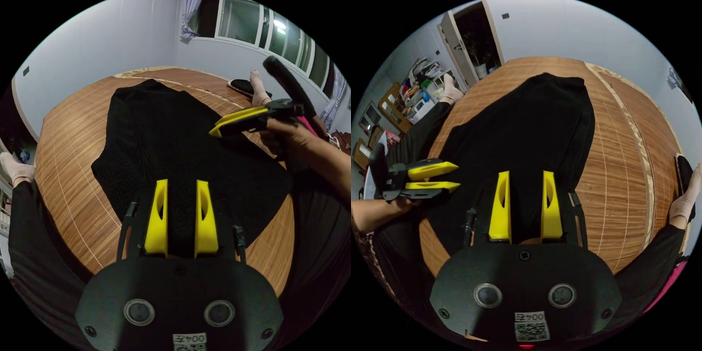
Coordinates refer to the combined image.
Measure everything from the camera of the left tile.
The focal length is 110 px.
Depth to the pants at column 167, row 137, please.
Approximately 257 millimeters

How far back from the lens is the surface at column 216, row 142?
Approximately 258 millimeters

Which is further off, the surface at column 103, row 250 or the surface at column 162, row 152?
The surface at column 162, row 152

please estimate depth for the surface at column 272, row 232
Approximately 172 millimeters

